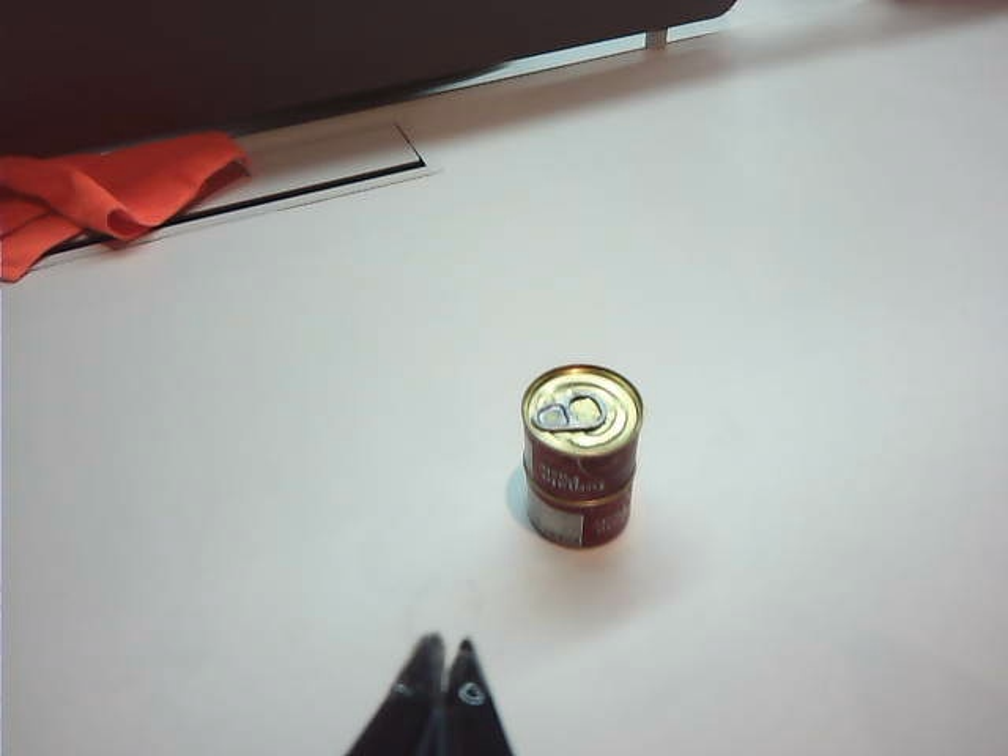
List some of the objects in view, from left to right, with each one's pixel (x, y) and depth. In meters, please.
- red cloth: [129, 192]; 0.591 m
- small tin can: [583, 424]; 0.310 m

